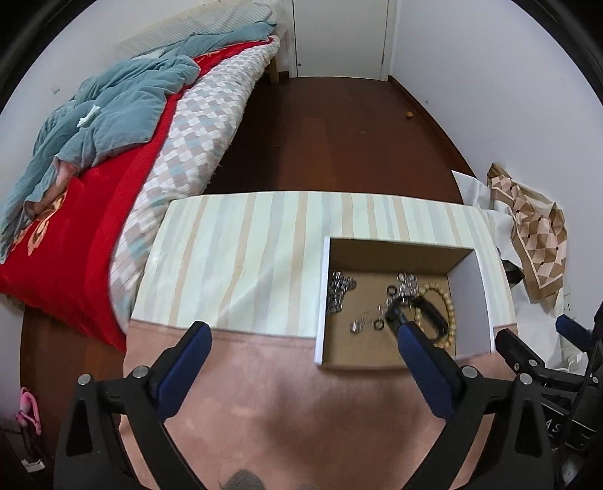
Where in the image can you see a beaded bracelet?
(449, 301)

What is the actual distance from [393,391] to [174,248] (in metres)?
0.35

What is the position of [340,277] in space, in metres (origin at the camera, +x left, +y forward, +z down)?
(-0.044, 0.272, 0.026)

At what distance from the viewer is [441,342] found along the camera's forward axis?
23.0cm

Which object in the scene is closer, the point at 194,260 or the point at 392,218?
the point at 194,260

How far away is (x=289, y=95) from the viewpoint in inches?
57.56

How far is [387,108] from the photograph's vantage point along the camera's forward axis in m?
1.35

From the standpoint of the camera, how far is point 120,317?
0.838 feet

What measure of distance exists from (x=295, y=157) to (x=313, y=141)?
16.9 centimetres

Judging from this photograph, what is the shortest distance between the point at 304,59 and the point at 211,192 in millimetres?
1627

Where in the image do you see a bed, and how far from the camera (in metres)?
(132, 132), 0.361 metres

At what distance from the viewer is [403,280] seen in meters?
0.27

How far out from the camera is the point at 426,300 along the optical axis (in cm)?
23.4

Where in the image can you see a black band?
[433, 316]

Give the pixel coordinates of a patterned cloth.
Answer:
[535,241]

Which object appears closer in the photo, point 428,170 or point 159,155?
point 159,155

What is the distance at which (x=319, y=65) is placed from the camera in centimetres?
157.4

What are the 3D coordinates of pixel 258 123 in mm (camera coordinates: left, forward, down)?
(278, 1257, -830)

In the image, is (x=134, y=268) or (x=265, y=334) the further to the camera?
(x=134, y=268)

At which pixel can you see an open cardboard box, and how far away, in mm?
[471,279], 217 mm

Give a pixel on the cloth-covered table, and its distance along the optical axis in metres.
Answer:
(245, 245), 0.307 metres

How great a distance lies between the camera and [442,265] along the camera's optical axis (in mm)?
251

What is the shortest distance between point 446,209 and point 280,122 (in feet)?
4.05
